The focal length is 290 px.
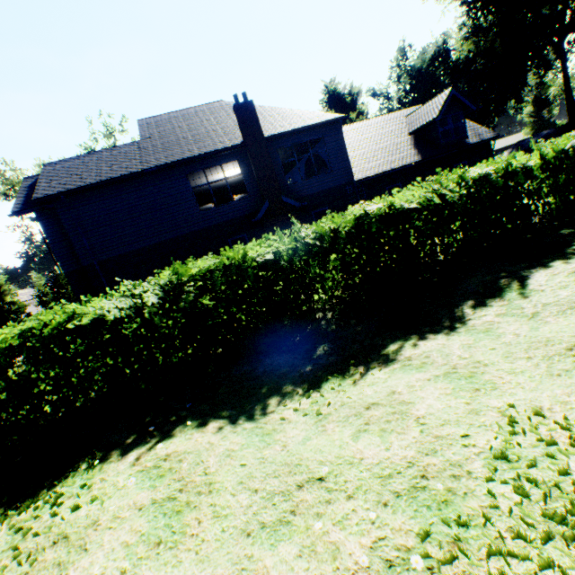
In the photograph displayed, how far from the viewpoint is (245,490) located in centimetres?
328

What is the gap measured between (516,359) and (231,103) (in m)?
20.8

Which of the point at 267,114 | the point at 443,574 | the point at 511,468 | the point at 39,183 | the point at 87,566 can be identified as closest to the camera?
the point at 443,574

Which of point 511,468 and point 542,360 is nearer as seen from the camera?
point 511,468

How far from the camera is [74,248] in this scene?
568 inches

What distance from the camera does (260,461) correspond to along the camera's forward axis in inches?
145

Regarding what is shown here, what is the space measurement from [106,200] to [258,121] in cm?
848

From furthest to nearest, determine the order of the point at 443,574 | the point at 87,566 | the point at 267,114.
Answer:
the point at 267,114, the point at 87,566, the point at 443,574

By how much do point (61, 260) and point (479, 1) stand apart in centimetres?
4768

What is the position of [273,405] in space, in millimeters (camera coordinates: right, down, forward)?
(-235, 1995, 4855)

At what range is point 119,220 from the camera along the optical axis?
46.8 ft

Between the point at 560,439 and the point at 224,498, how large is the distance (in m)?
3.46

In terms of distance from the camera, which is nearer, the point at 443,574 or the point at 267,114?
the point at 443,574

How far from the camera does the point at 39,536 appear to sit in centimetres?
342

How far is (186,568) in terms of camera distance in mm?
2643

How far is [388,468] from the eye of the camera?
302 centimetres

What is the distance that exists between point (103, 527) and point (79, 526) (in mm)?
411

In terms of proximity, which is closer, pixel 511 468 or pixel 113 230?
pixel 511 468

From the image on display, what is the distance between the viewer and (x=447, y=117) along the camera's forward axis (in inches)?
758

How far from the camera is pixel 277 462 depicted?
362cm

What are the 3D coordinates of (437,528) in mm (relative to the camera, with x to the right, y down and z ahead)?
(1231, 1985, 2365)

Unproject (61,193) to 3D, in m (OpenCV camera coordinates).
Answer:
(-10.36, -4.30, 13.18)

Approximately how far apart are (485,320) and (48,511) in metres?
7.31
